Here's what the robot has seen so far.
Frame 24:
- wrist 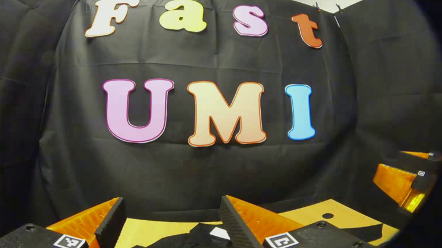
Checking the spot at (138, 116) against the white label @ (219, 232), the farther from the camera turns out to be the spot at (138, 116).
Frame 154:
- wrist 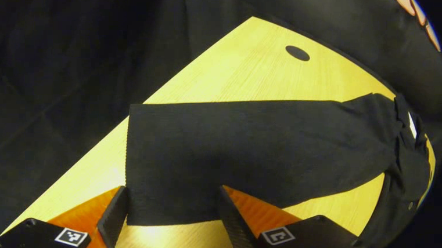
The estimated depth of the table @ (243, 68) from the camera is 26.2 cm.
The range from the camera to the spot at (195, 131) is 18.1 cm.
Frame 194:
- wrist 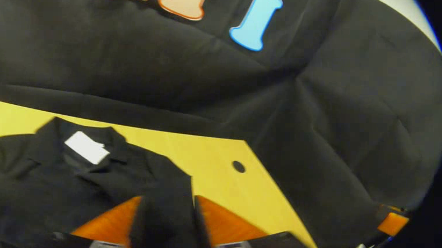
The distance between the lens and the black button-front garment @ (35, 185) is 15.0 cm.
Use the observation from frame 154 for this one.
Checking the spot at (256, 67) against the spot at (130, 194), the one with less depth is the spot at (130, 194).
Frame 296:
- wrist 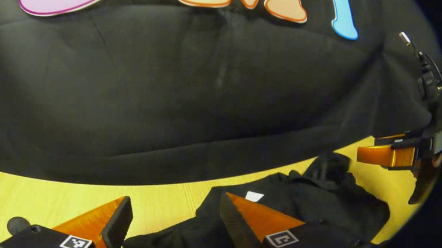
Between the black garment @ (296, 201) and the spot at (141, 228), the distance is 24.6 cm.
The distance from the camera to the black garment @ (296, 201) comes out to 27.0 cm.
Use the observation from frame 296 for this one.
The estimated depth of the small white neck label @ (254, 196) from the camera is 28.5 cm.
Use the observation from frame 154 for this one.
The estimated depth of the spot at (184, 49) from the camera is 65.4 cm.
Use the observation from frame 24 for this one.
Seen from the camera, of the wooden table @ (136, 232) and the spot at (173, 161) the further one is the spot at (173, 161).
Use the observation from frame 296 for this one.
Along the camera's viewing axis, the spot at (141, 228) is 20.3 cm out.
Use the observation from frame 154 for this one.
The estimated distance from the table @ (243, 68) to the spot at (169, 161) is 18.6 cm.
